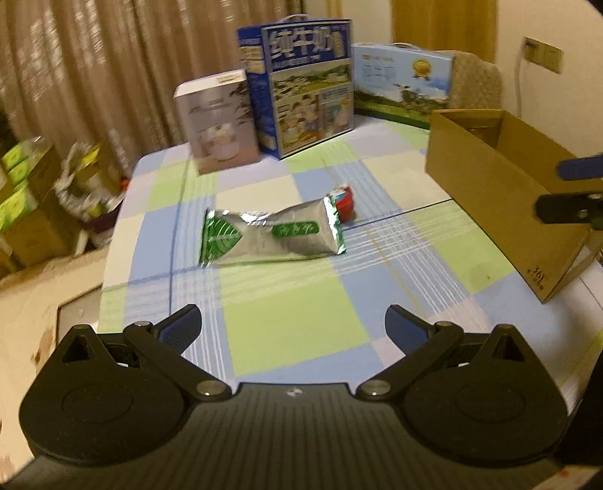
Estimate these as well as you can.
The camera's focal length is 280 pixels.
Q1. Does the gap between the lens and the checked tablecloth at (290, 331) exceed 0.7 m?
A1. No.

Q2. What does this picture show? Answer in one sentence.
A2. It shows a black two-fingered gripper in front of a table with a checked cloth, on which there are a shiny packet and several boxes.

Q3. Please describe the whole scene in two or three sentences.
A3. A table covered with a blue, green and white checked cloth holds a silver and green packet, with several printed cartons standing towards the back and an open brown cardboard box on the right. Behind the table are brown curtains and a pale wall with an outlet, and more boxes and packages sit on the floor to the left. The black gripper of the camera's device reaches in along the bottom of the view.

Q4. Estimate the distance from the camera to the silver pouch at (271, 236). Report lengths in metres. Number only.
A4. 0.361

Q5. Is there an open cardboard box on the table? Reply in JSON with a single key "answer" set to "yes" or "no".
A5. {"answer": "yes"}

